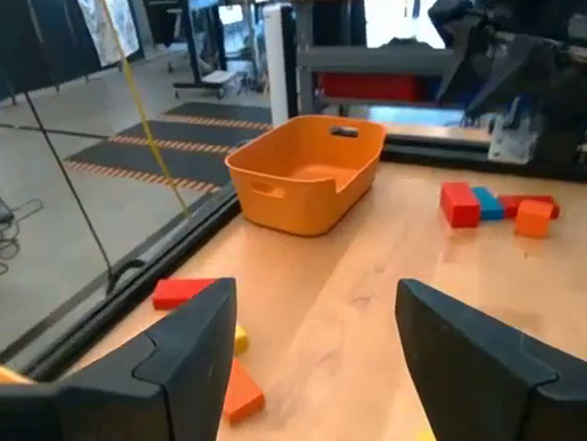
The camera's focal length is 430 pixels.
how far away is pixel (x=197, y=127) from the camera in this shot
About 346.3 centimeters.
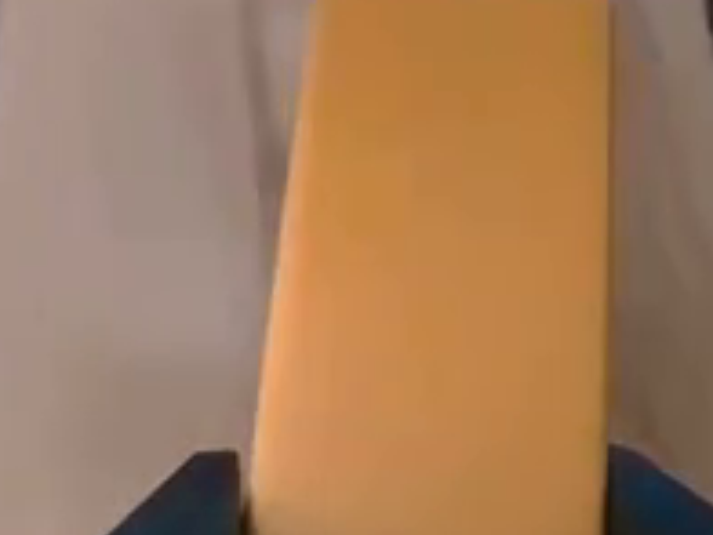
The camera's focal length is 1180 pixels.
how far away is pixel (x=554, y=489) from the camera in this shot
About 9.3 centimeters.
